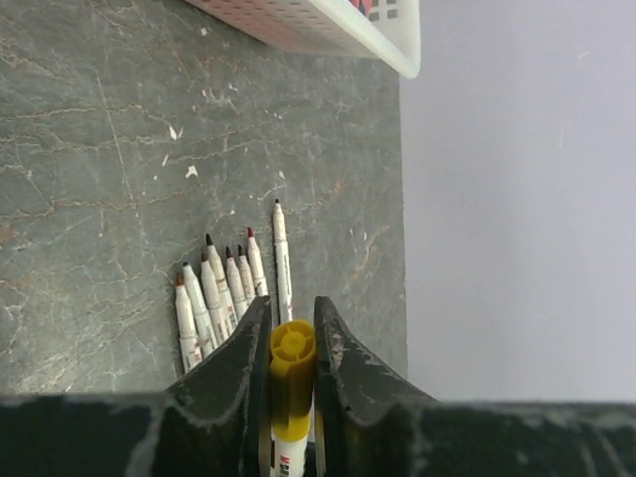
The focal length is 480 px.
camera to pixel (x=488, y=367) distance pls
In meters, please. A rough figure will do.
Close to 0.72 meters.
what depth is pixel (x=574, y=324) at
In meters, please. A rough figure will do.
Looks like 0.67 meters.
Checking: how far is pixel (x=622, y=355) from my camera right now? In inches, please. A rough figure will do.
Somewhere near 25 inches.
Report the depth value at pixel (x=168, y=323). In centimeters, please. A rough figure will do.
It's about 25 centimeters away.
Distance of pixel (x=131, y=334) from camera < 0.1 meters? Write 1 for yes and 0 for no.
0
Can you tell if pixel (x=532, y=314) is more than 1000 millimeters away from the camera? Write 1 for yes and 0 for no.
0
